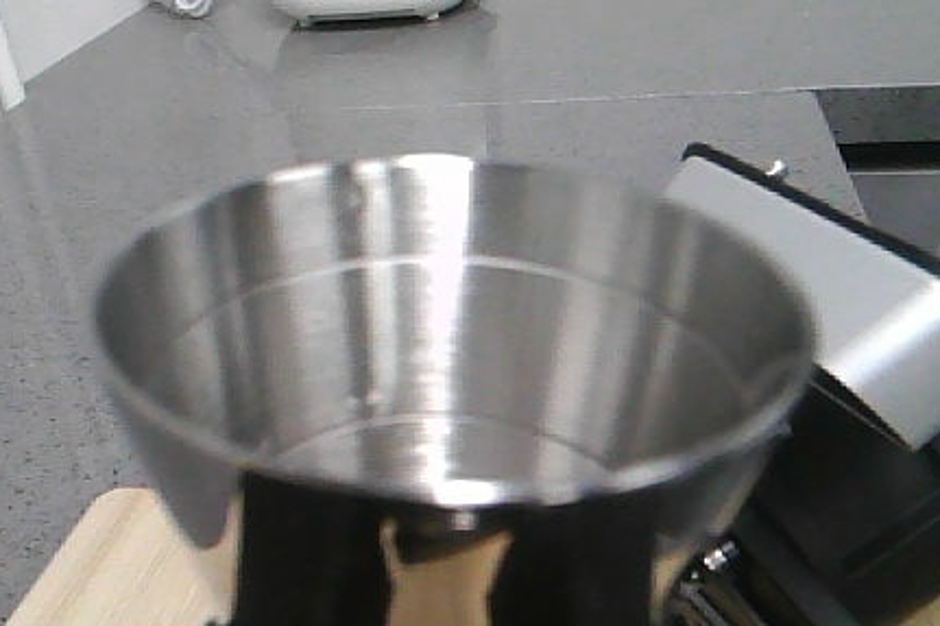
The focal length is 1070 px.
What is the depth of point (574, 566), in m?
0.07
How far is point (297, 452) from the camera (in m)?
0.12
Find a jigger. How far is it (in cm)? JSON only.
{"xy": [450, 402], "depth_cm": 12.7}
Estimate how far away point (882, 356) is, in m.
0.19
